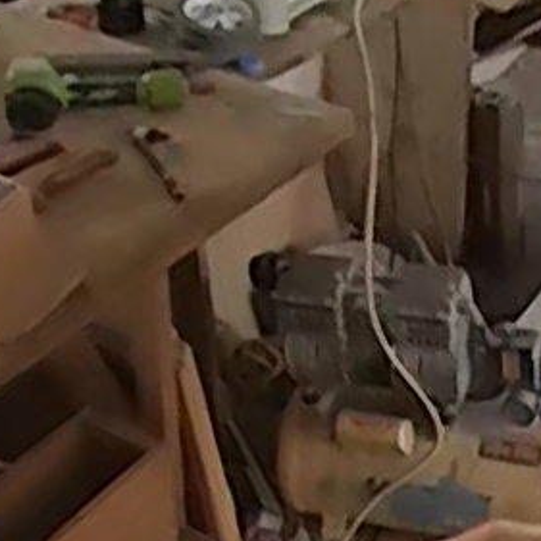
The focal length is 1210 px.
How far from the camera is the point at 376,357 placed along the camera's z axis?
1.659m

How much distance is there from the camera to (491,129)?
2.195 m

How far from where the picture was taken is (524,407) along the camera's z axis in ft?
5.399

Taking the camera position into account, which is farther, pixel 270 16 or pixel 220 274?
pixel 220 274

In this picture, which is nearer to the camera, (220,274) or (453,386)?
(453,386)

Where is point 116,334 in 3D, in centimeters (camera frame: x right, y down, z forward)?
(-17.7, 7.4, 142.7)

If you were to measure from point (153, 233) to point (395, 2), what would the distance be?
0.770 meters

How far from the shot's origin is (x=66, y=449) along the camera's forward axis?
1.244 m

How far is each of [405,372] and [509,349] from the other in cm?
14.8

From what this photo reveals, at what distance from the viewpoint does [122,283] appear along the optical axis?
1.186 m

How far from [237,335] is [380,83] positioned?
0.508 metres

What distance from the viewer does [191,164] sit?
131.8 cm

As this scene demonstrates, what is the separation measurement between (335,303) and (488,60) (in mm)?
1425

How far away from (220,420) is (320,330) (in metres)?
0.358

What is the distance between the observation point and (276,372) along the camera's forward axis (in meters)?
2.049

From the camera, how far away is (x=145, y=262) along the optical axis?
1.181 m

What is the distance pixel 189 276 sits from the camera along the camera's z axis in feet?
5.674

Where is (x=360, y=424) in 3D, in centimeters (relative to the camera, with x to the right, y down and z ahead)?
(13.1, 22.3, 174.6)

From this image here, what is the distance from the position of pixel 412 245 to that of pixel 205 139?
2.613ft

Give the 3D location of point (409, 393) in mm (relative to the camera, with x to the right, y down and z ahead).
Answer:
(195, 174, 1694)
